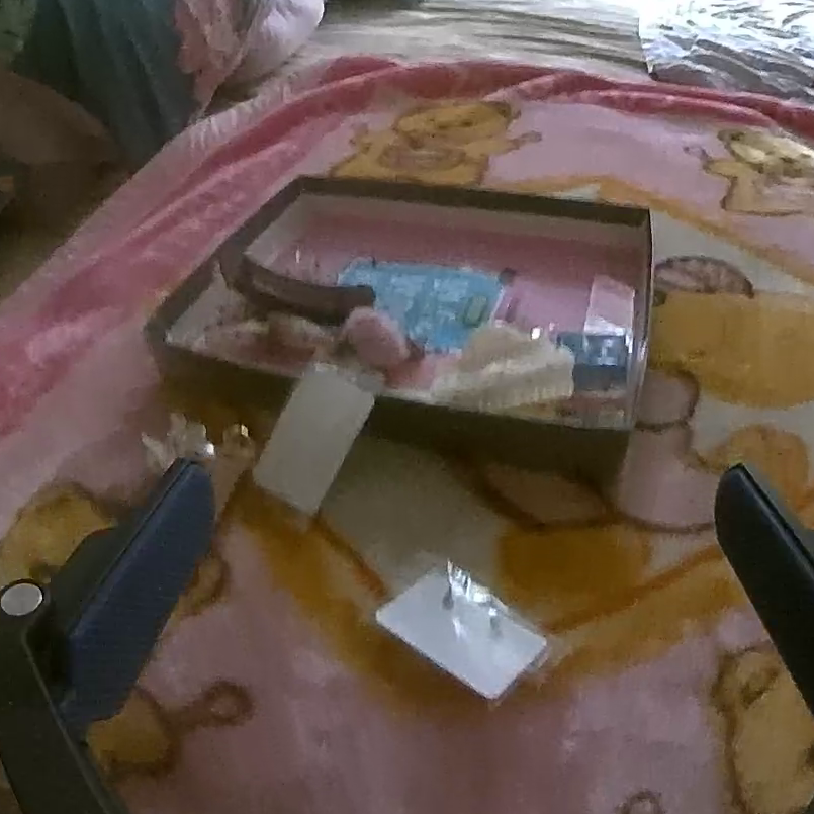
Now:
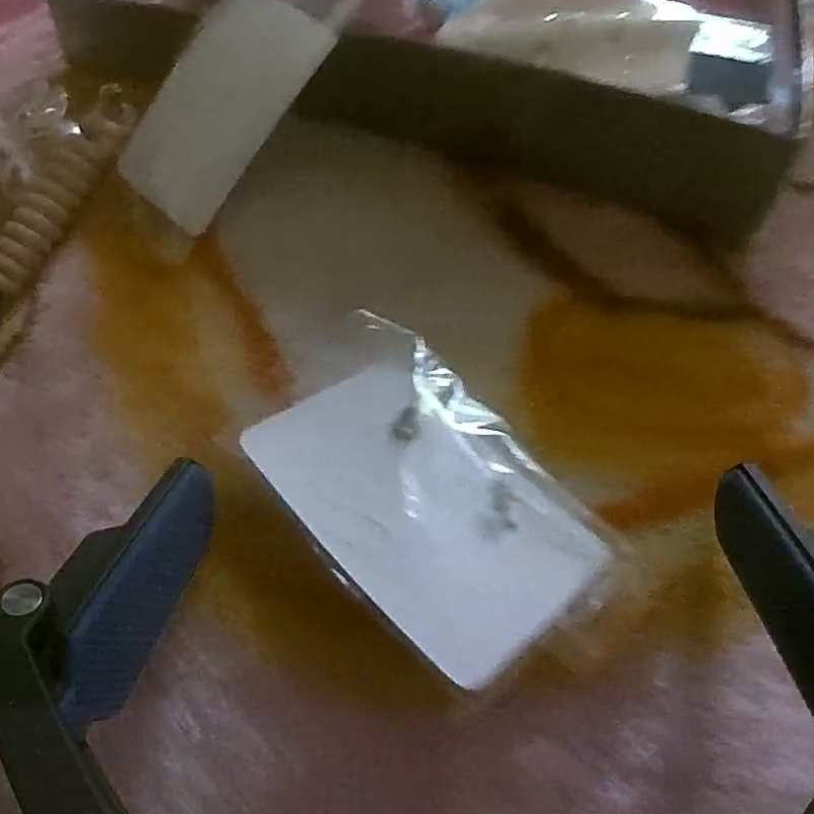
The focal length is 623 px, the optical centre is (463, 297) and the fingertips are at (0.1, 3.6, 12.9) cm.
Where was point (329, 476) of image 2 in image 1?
[421, 625]
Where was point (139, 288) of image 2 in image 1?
[289, 549]
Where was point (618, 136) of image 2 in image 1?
[534, 438]
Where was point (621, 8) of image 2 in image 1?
[529, 355]
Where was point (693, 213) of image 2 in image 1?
[581, 470]
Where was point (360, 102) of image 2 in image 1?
[388, 428]
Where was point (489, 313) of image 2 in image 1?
[478, 542]
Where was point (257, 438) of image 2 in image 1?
[380, 617]
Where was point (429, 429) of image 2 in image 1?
[459, 600]
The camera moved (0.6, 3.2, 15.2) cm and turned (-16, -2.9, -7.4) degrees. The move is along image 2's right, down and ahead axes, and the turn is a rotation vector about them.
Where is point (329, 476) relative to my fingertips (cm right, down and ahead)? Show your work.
In image 1: (421, 625)
Lens distortion: too large to triangulate
Depth by eye ≈ 10.4 cm
Right of the camera = (x - centre x) · depth / focal length = (329 - 463) · 10.4 / 623 = -2.2 cm
Down from the camera = (y - centre y) · depth / focal length = (476 - 297) · 10.4 / 623 = 3.0 cm
Offset = (right, down, depth) - fingertips = (-2.2, 3.0, 10.4) - (0.1, 3.6, 12.9) = (-2.3, -0.6, -2.5) cm
Would the fingertips close on that exact spot? maybe
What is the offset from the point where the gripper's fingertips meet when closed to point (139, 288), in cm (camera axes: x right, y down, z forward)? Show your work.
In image 1: (289, 549)
Lens distortion: large, but it mostly cancels out here
Corrected for the turn = (289, 549) rotated by (16, 2.9, 7.4) degrees = (315, 341)
Disparity in x = 315 - 139 = 176 px
Pixels from centre = 315 - 463 = -148 px
Depth = (focal length · move right - pixels from centre · move ahead) / disparity = (623 · 0.6 - (-148) · 15.2) / 176 = (373.8 - (-2249.6)) / 176 = 2623.4 / 176 = 14.9 cm
Right of the camera ≈ -8.6 cm
Down from the camera ≈ -0.2 cm
Offset = (right, down, depth) - fingertips = (-8.6, -0.2, 14.9) - (0.1, 3.6, 12.9) = (-8.7, -3.8, 2.0) cm
Would the fingertips close on that exact spot? no
